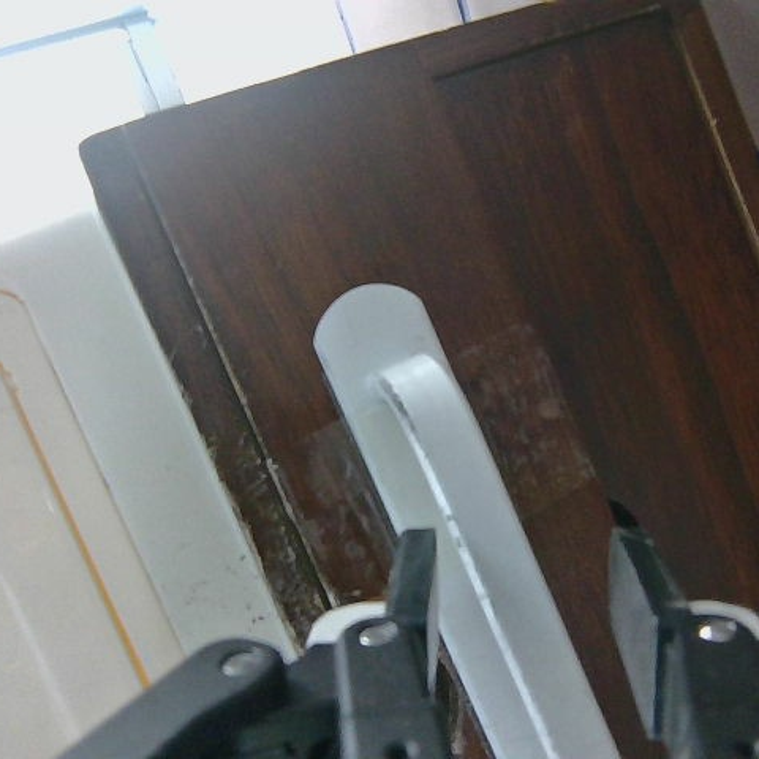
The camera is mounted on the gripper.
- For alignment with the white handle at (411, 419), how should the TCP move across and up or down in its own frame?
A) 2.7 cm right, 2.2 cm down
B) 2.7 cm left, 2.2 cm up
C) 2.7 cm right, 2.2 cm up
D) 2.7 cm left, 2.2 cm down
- B
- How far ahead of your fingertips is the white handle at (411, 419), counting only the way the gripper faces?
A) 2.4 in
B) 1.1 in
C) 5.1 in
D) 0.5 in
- B
